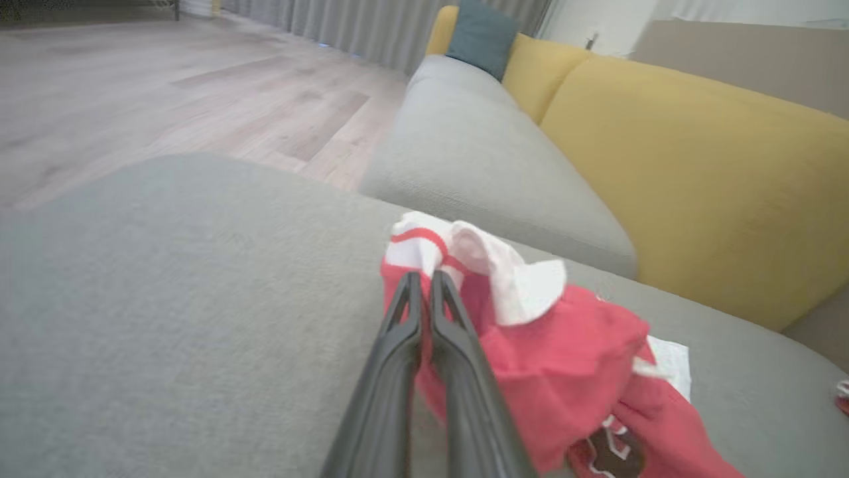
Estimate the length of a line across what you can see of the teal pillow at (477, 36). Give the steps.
Actual span: about 42.9 cm
Edges: (454, 29), (510, 47)
Apparent span = sqrt((510 - 454)^2 + (47 - 29)^2) = 59 px
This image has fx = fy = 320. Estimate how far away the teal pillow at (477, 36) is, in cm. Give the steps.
Depth = focal length * actual span / apparent span = 320 * 42.9 / 59 = 232.7 cm
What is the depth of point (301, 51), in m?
2.622
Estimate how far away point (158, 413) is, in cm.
15.3
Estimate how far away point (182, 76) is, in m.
1.440
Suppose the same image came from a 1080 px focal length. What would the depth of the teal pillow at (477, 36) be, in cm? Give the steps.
Depth = focal length * actual span / apparent span = 1080 * 42.9 / 59 = 785.3 cm
